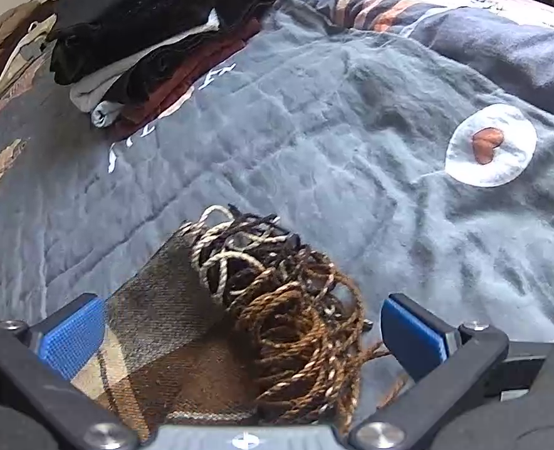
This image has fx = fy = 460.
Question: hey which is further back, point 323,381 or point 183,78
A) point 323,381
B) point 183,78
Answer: B

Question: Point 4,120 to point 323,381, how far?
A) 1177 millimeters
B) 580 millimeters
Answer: A

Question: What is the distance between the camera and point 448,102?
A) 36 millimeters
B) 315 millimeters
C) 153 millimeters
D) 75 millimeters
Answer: B

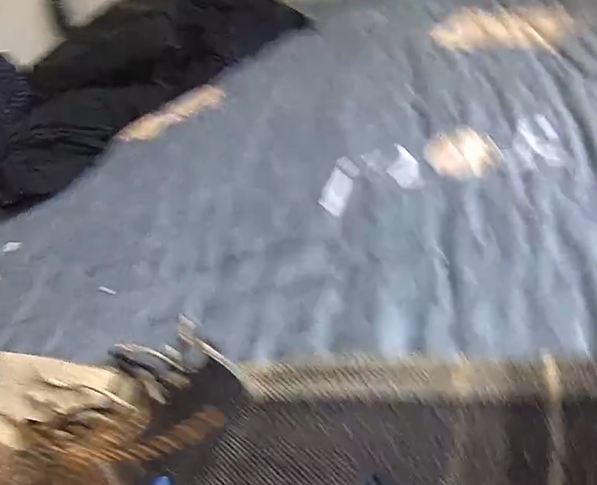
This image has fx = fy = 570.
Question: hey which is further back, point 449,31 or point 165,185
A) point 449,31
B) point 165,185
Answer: A

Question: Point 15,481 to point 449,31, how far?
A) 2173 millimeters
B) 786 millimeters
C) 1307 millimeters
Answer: B

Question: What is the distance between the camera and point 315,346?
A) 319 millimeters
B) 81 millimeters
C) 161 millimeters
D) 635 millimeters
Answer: A

